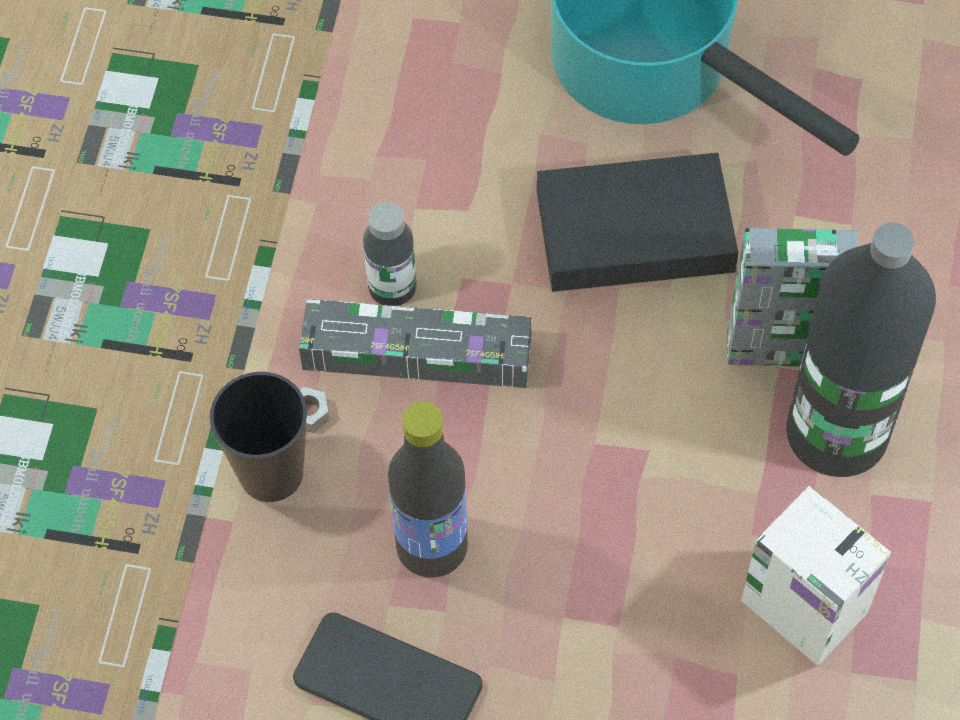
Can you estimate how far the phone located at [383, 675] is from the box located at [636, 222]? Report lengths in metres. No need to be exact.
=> 0.5 metres
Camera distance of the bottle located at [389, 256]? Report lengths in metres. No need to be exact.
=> 1.9 metres
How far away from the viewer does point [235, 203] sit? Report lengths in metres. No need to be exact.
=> 2.8 metres
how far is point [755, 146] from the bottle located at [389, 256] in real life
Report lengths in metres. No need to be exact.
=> 0.4 metres
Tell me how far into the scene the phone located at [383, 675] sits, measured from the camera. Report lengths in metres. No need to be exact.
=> 1.8 metres
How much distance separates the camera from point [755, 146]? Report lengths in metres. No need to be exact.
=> 2.0 metres
